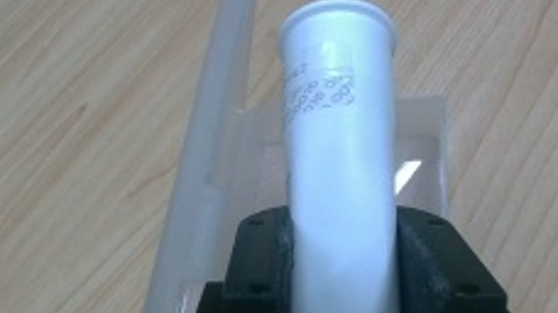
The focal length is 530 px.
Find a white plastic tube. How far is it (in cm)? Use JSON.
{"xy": [336, 226], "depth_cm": 9.8}
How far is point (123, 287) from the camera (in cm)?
19.6
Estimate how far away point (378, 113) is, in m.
0.11
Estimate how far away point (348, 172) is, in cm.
10.2
